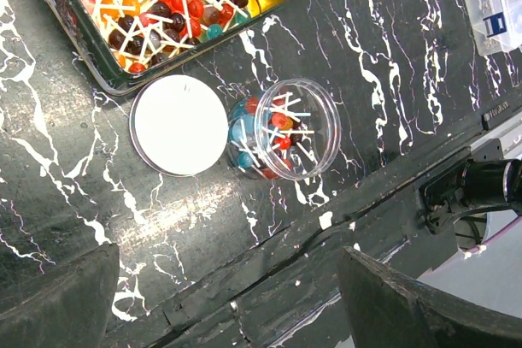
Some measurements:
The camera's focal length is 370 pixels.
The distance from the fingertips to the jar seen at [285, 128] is 22.3 centimeters.
